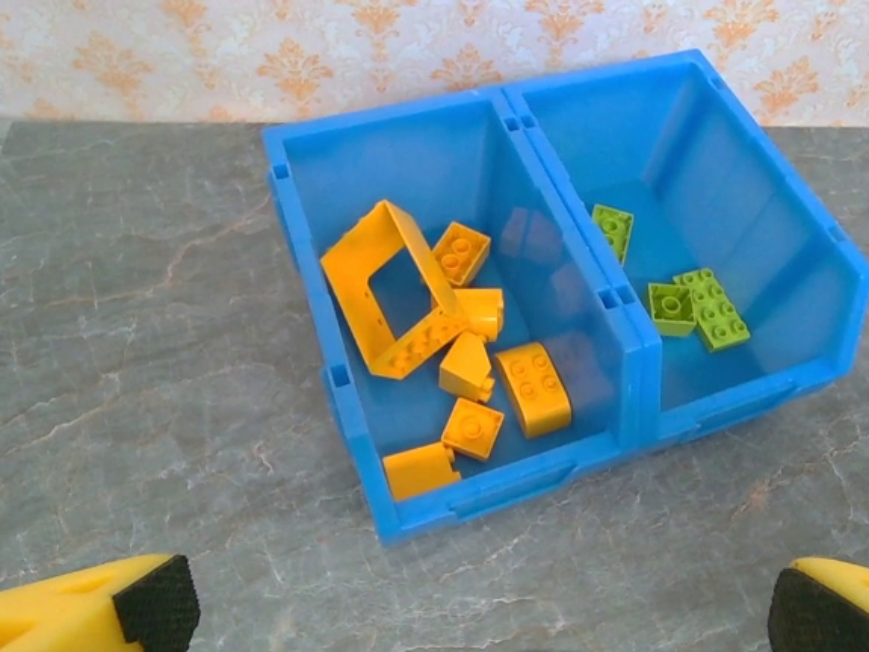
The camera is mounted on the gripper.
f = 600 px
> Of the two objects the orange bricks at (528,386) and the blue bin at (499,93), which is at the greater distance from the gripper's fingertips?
the blue bin
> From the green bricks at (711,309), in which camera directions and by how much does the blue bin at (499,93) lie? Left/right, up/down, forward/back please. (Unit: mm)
left by 156 mm / up by 133 mm / back by 55 mm
